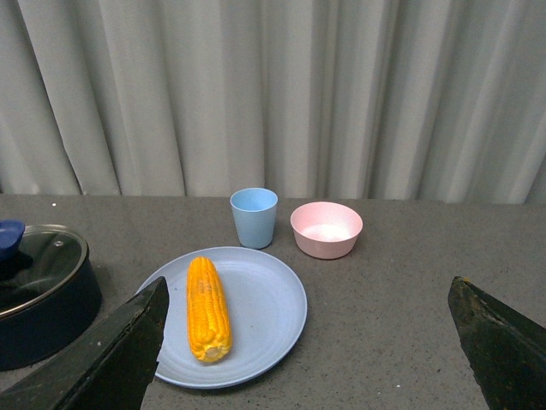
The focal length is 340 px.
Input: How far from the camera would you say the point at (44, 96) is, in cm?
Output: ~64.3 centimeters
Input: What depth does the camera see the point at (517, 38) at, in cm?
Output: ~56.8 centimeters
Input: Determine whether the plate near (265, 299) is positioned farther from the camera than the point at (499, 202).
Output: no
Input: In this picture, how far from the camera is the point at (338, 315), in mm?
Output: ~449 millimeters
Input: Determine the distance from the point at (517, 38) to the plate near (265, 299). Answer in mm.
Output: ~593 millimeters
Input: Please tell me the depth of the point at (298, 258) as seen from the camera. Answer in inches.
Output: ~21.9 inches
